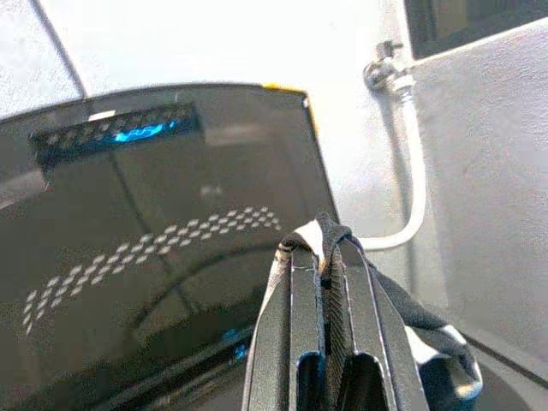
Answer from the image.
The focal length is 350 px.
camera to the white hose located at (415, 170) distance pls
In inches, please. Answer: 23.6 in
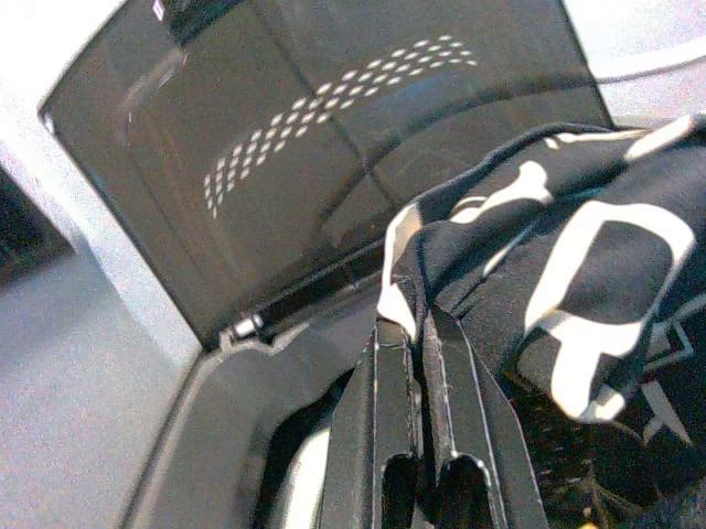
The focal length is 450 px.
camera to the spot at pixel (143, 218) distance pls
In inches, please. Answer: 15.6 in
